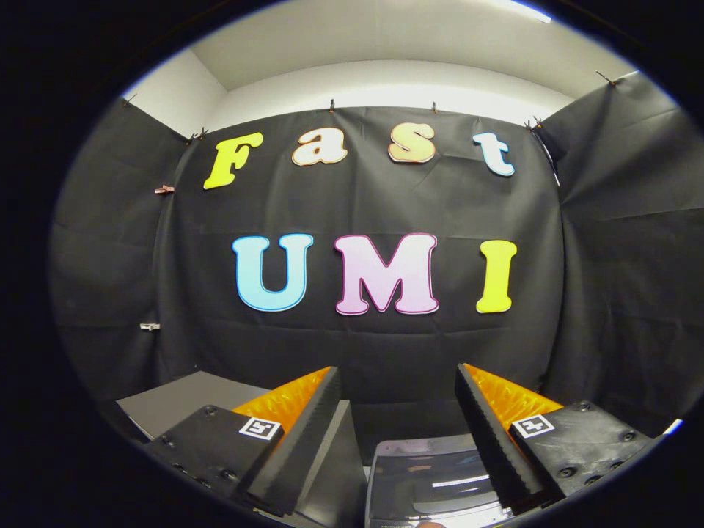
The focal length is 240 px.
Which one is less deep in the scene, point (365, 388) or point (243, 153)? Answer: Point (365, 388) is closest.
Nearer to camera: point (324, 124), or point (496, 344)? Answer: Point (496, 344) is closer.
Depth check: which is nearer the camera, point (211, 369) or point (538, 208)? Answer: I'd say point (538, 208).
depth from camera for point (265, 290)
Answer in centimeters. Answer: Maybe 83.7 centimetres.
